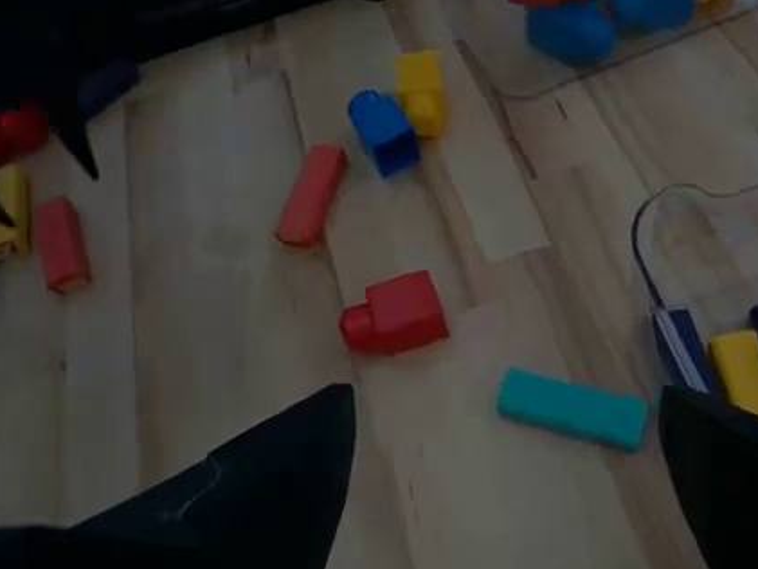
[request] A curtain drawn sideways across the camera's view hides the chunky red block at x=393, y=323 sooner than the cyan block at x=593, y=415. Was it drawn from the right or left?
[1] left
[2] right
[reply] [1] left
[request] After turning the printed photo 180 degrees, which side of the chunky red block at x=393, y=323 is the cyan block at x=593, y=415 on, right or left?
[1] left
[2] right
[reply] [1] left
